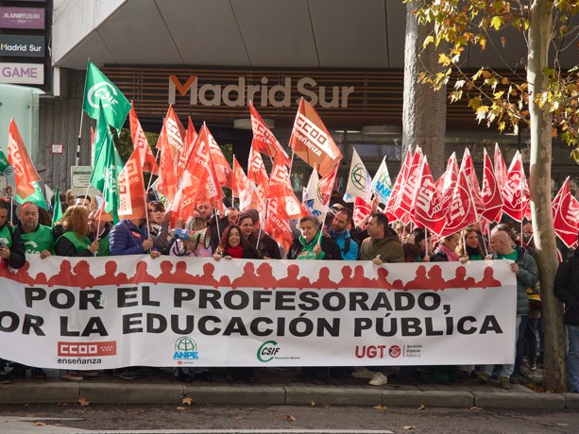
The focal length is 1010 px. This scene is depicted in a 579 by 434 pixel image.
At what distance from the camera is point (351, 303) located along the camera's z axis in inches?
403

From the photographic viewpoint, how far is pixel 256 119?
12035 millimetres

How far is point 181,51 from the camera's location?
20.6 meters

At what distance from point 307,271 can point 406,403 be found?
1.62 meters

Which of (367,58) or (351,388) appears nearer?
(351,388)

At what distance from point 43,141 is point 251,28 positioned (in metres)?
5.29

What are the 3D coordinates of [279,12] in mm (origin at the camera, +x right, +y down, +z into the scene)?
(-197, -3880, 19218)

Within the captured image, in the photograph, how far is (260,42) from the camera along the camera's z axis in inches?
793

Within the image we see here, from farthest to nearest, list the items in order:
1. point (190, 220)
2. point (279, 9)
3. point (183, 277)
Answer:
point (279, 9) > point (190, 220) > point (183, 277)

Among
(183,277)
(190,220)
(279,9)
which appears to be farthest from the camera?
(279,9)

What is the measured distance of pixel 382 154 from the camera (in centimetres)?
2161

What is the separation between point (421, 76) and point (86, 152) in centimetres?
1112

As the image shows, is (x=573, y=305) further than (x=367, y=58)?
No

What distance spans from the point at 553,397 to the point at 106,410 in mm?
4399

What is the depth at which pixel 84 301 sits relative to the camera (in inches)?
384

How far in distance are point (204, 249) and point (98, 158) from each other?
1.64 m

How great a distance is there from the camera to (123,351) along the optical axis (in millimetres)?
9721

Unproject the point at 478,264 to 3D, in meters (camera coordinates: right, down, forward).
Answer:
(1.95, 0.49, 10.50)

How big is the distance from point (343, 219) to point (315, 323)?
1321 mm

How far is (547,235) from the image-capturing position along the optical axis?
1081 cm

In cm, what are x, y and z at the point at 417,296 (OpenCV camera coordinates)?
(131, 82, 1036)

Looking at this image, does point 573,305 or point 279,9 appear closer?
point 573,305

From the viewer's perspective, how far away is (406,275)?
10345 millimetres
